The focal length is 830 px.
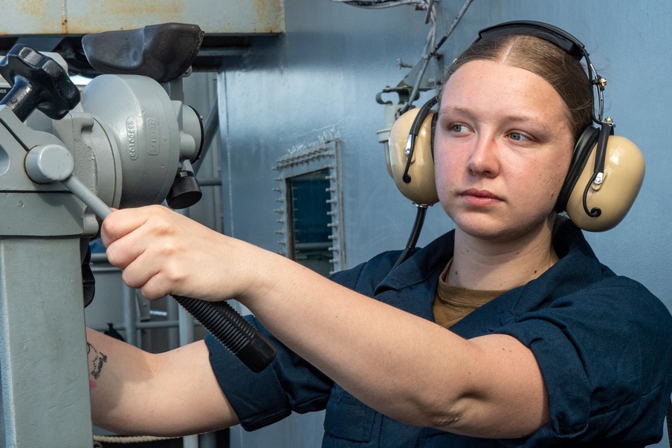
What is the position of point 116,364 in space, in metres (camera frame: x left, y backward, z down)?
(0.32, -1.20, 0.20)

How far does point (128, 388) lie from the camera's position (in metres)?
1.22

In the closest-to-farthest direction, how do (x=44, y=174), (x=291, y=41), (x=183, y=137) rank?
1. (x=44, y=174)
2. (x=183, y=137)
3. (x=291, y=41)

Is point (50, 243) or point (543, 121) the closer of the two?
point (50, 243)

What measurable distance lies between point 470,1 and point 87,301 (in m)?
1.24

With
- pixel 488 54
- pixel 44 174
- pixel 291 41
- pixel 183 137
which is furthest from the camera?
pixel 291 41

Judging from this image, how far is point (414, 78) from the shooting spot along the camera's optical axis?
6.85 feet

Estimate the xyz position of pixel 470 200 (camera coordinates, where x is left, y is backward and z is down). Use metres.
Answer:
(-0.18, -1.15, -0.03)

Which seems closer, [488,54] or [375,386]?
[375,386]

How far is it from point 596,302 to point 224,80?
11.0 ft

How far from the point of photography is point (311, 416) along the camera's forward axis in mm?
3079

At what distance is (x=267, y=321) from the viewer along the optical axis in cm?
83

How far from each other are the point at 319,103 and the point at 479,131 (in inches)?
74.2

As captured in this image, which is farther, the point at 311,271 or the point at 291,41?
the point at 291,41

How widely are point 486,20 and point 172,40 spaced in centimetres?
115

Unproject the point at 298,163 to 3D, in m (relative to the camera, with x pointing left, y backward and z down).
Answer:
(0.14, -3.21, -0.23)

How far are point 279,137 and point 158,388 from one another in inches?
89.4

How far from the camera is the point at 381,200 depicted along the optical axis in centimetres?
249

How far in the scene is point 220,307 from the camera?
0.80 meters

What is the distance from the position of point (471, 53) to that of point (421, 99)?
37.2 inches

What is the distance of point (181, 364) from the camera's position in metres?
1.30

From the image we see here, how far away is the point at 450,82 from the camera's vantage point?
1.25 meters

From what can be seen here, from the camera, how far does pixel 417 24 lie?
2.23m
